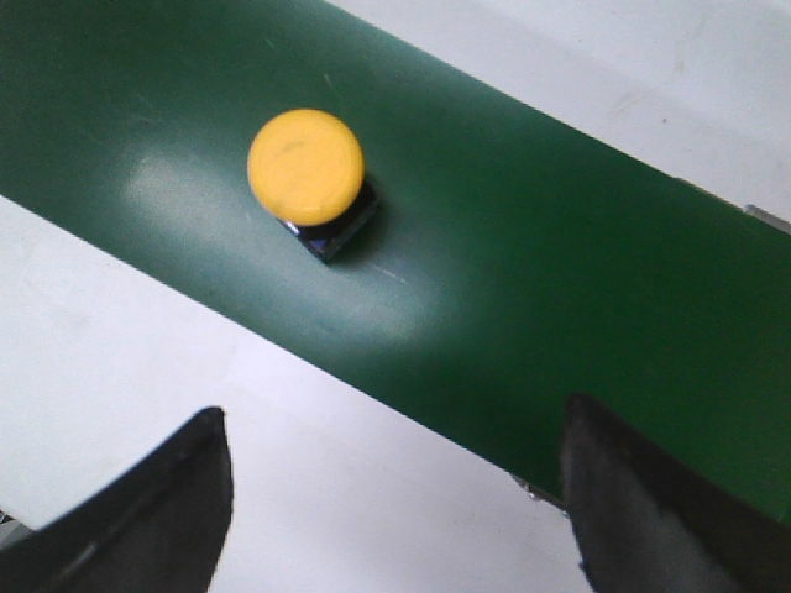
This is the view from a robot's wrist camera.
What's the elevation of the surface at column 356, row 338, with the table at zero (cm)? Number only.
7.0

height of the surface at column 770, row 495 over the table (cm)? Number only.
6.8

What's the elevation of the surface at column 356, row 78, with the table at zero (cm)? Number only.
7.1

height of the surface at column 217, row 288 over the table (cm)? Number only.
7.0

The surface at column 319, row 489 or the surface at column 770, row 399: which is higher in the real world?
surface at column 770, row 399

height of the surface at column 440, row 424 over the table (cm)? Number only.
6.9

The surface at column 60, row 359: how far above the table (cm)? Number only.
0.0

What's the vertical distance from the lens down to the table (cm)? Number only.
33.5

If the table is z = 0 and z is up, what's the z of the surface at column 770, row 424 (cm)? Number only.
6.9

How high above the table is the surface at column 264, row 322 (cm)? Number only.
7.0

